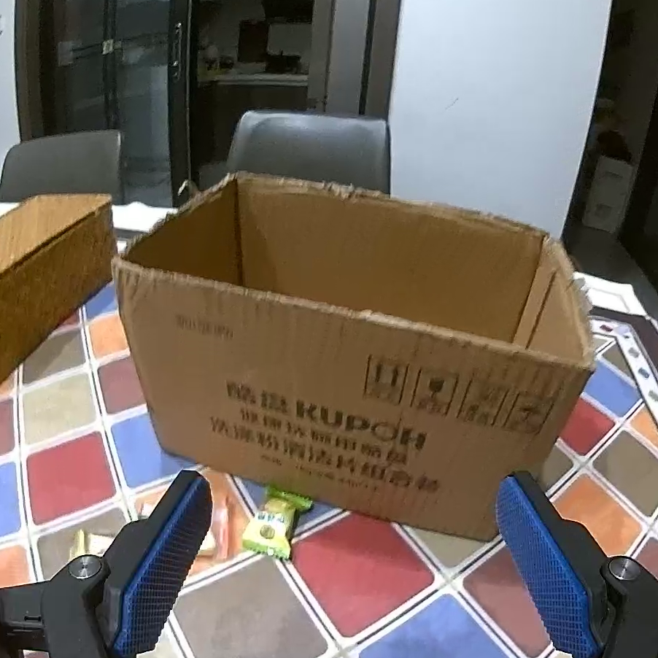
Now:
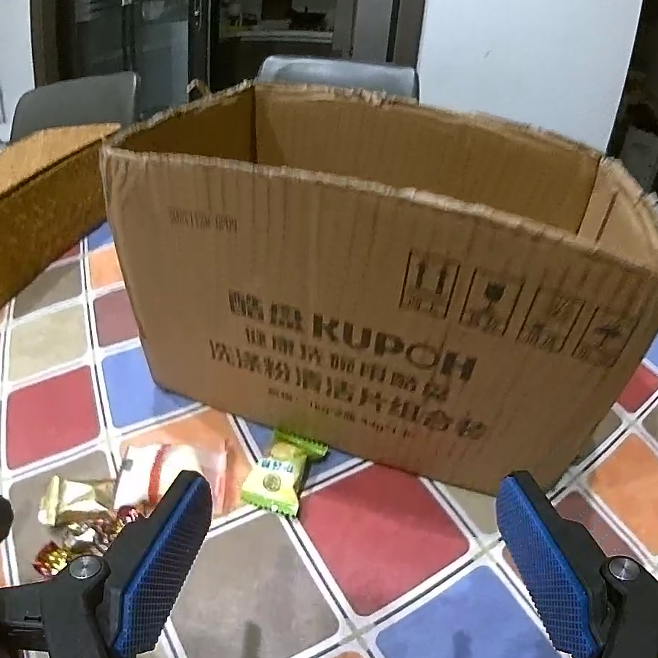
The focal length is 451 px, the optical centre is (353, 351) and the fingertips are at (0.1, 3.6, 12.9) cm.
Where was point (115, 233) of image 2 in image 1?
[127, 330]
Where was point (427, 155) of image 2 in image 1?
[389, 242]
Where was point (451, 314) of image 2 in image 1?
[404, 400]
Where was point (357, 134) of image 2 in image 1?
[328, 224]
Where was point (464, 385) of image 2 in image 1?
[418, 452]
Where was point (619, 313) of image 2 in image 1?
[537, 396]
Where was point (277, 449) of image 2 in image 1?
[270, 504]
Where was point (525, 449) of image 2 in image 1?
[473, 499]
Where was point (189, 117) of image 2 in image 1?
[182, 218]
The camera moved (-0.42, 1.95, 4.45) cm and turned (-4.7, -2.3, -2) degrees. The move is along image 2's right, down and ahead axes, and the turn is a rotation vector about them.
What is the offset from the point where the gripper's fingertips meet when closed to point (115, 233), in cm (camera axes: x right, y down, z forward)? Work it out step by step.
In image 1: (127, 330)
Lens distortion: too large to triangulate
Estimated depth ≈ 17.9 cm
Right of the camera ≈ -10.8 cm
Down from the camera ≈ -5.3 cm
Offset = (right, down, depth) − fingertips = (-10.8, -5.3, 17.9) − (0.1, 3.6, 12.9) = (-10.9, -8.9, 5.0) cm
Between the fingers? no
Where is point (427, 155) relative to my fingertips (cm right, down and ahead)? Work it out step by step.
In image 1: (389, 242)
Lens distortion: too large to triangulate
Estimated depth ≈ 25.5 cm
Right of the camera ≈ 4.5 cm
Down from the camera ≈ -12.0 cm
Offset = (right, down, depth) − fingertips = (4.5, -12.0, 25.5) − (0.1, 3.6, 12.9) = (4.4, -15.6, 12.6) cm
Between the fingers? no
